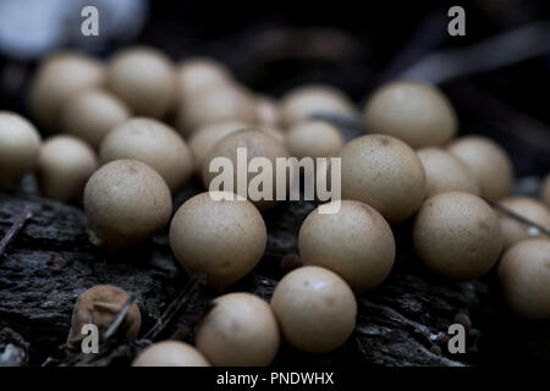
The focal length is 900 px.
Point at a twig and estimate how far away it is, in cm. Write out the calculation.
Location: (176, 307)
Edge pixels: (147, 339), (203, 277)
Apparent span = √((203 - 147)² + (339 - 277)²) = 84 px
True span ≈ 2.1 cm
Distance = focal length × true span / apparent span = 900 × 2.1 / 84 = 22.5 cm
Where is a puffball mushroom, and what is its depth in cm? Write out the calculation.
Location: (218, 237)
Edge pixels: (172, 221), (263, 253)
Apparent span = √((263 - 172)² + (253 - 221)²) = 96 px
True span ≈ 2.4 cm
Distance = focal length × true span / apparent span = 900 × 2.4 / 96 = 22.5 cm
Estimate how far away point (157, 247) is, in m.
0.26
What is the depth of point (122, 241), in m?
0.24
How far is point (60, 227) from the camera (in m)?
0.26
